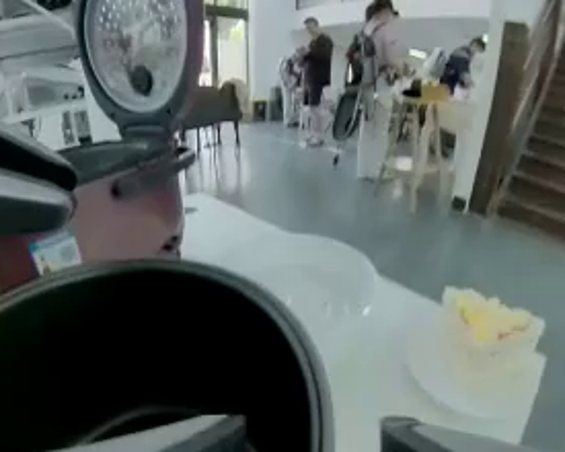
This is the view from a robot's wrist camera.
Ranking point (483, 243) and point (173, 231) by depth, the farther comes out as point (483, 243).
The real-world distance between point (288, 292) and point (545, 241) is approximately 2.1 m.
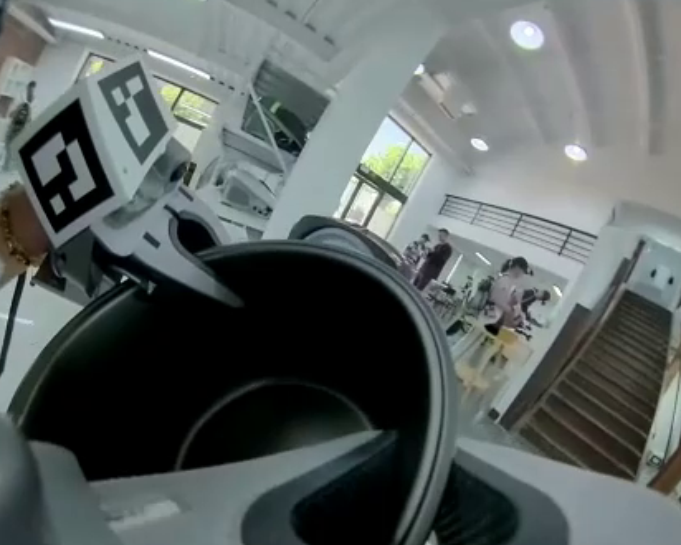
Ranking point (612, 415) and point (438, 98) by depth, the farther comes out as point (438, 98).
The real-world distance between point (309, 124) and point (612, 415) is approximately 3.6 m.
